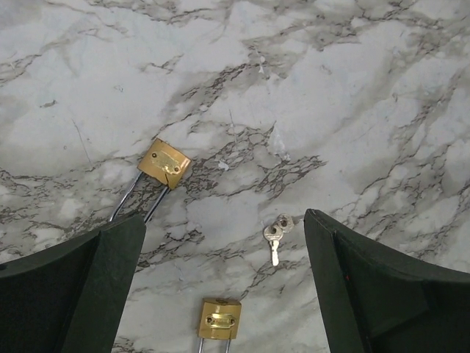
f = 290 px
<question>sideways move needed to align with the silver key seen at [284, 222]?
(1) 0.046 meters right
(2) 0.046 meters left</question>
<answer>1</answer>
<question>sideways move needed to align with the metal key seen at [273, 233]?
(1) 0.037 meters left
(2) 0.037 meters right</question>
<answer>2</answer>
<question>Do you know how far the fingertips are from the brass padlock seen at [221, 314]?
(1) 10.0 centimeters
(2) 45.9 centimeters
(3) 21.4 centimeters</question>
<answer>1</answer>
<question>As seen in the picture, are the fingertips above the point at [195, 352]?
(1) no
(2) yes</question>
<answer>2</answer>
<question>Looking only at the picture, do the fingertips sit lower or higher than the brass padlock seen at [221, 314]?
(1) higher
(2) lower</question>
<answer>1</answer>
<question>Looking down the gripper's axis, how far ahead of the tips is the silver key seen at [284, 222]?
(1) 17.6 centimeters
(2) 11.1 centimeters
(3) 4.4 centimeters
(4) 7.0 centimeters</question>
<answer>3</answer>
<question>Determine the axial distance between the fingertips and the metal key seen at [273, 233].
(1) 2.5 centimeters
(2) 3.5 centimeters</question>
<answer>2</answer>
